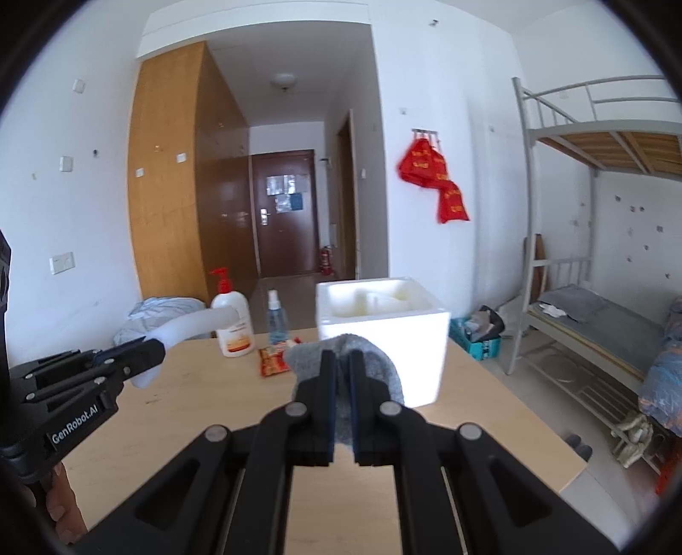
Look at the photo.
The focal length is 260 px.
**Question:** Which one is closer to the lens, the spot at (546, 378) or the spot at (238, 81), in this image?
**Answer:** The spot at (546, 378).

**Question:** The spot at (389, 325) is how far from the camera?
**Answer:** 32cm.

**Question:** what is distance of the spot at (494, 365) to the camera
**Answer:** 152cm.

